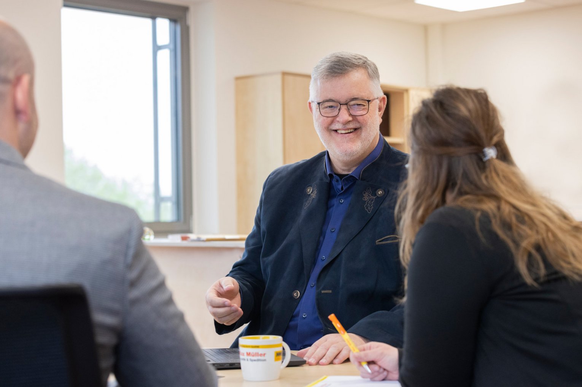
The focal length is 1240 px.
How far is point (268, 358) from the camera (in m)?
1.99
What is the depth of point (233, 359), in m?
2.13
